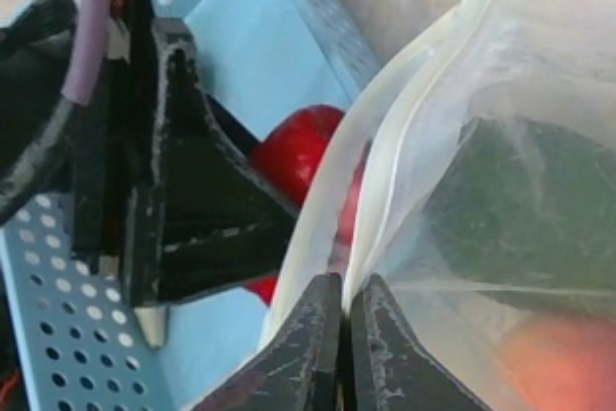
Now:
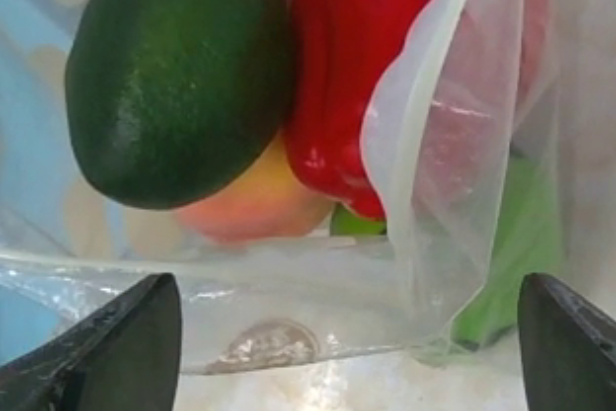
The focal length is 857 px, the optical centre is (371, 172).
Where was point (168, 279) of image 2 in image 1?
moved
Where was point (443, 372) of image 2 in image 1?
out of view
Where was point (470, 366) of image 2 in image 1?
out of view
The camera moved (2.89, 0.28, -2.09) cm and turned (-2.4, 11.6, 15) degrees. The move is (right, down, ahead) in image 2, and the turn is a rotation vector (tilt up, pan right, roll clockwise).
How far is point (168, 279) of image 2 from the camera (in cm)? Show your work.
Match in image 1: it moved, so can't triangulate
Depth by eye: about 13.9 cm
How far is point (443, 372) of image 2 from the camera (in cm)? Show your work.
Match in image 1: out of view, so can't triangulate
Depth by eye: about 34.7 cm
